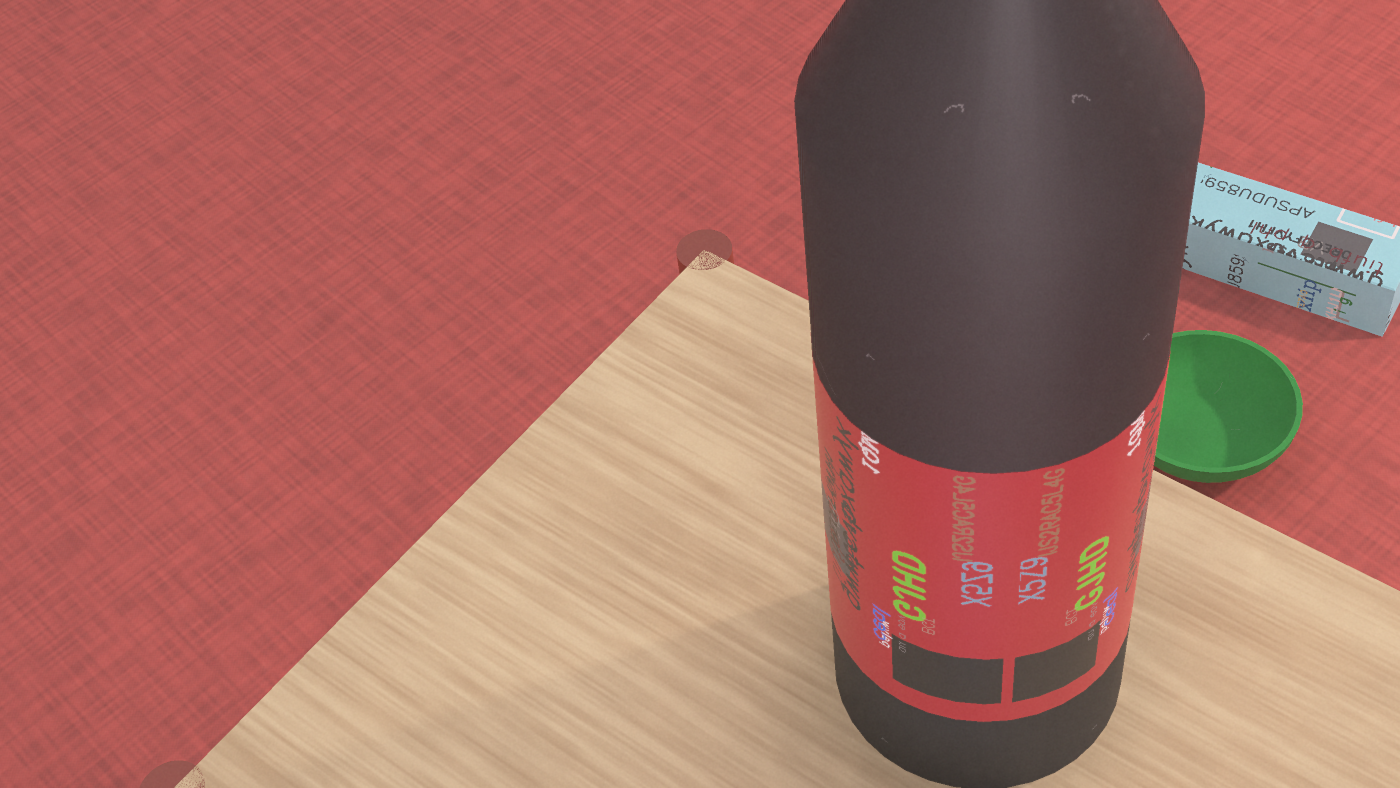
What depth does the camera see point [117, 140] at?
(A) 228.9 centimeters
(B) 125.0 centimeters
(C) 419.1 centimeters

B

In this picture, how far from the camera is the bowl at [1224, 408]?
(A) 60.3 centimeters
(B) 102.3 centimeters
(C) 294.9 centimeters
(D) 173.7 centimeters

B

Which is further off, point [814, 203] or point [126, 604]?
(A) point [814, 203]
(B) point [126, 604]

B

